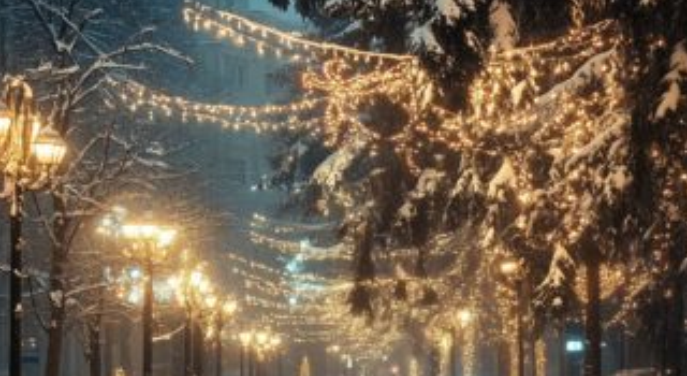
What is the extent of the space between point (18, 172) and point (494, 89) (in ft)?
25.7

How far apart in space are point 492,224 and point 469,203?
2.01 feet

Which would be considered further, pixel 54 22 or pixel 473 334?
pixel 473 334

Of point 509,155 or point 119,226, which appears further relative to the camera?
point 119,226

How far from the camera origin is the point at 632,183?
22.2 meters

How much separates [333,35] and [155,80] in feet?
51.1

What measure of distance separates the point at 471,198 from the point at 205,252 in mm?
42531

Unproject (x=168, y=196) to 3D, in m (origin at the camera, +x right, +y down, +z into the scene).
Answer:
(-5.93, 0.29, 54.51)

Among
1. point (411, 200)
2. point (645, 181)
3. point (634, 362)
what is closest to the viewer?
point (645, 181)

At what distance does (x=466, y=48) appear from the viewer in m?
19.2

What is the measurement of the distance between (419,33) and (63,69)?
23.7 meters

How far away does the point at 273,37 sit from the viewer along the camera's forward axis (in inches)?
1141

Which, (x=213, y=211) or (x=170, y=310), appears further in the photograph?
(x=170, y=310)

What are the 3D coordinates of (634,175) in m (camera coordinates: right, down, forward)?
(3.78, -0.17, 20.93)

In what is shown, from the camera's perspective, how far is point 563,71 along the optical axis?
28516 mm

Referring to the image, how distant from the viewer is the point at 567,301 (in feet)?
97.5

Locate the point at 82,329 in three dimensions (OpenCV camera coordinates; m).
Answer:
(-10.10, 5.49, 62.17)

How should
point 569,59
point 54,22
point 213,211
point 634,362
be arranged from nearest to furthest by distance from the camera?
1. point 569,59
2. point 54,22
3. point 213,211
4. point 634,362

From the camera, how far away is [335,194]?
43314 mm

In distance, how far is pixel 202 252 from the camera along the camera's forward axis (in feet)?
226

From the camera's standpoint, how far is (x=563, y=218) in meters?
27.6

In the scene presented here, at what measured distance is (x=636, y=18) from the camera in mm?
19342

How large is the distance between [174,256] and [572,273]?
25410 millimetres
